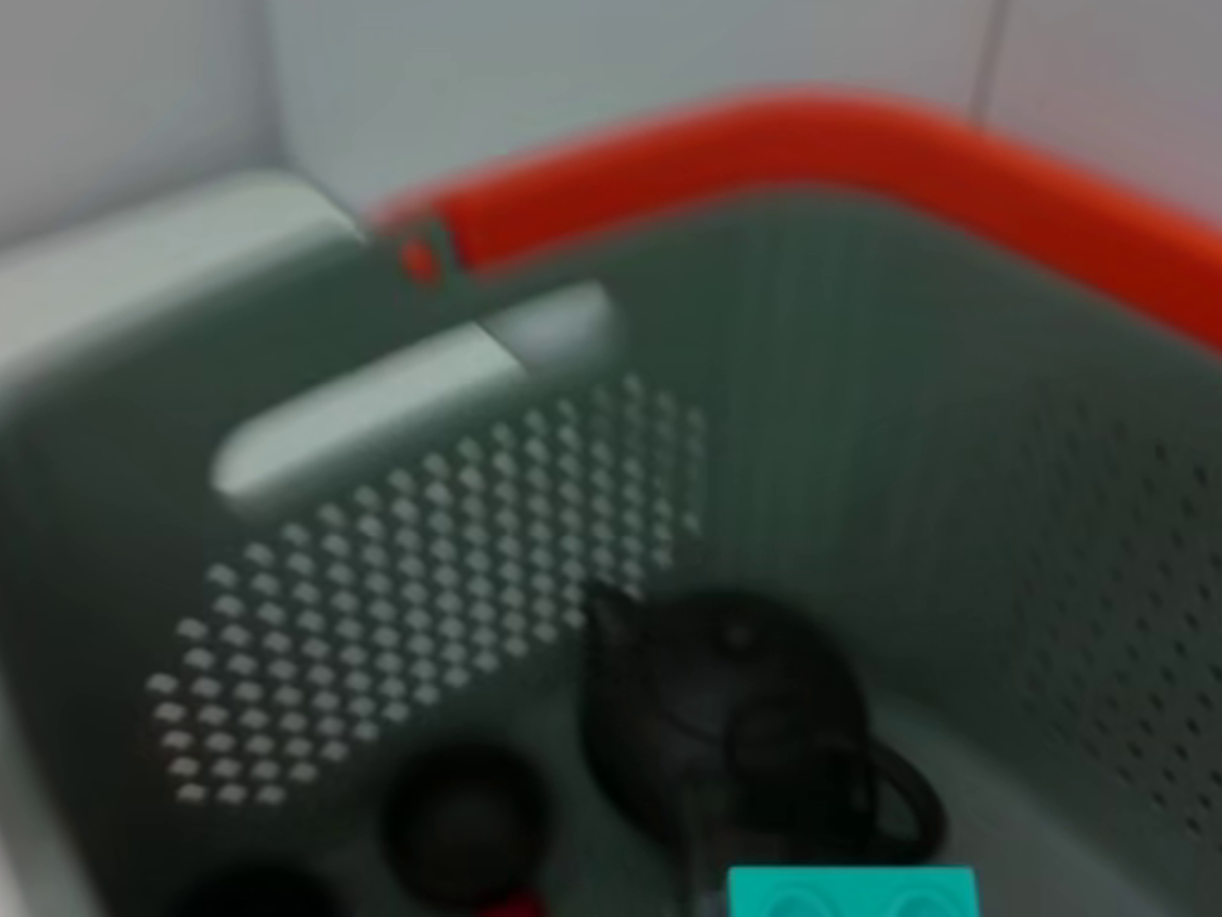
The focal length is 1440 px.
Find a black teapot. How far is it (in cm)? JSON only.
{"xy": [734, 703], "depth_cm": 37.8}
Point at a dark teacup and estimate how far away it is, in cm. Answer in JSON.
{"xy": [463, 820], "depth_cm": 40.3}
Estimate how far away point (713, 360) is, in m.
0.395
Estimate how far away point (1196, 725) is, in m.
0.349
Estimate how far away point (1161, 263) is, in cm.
31.3
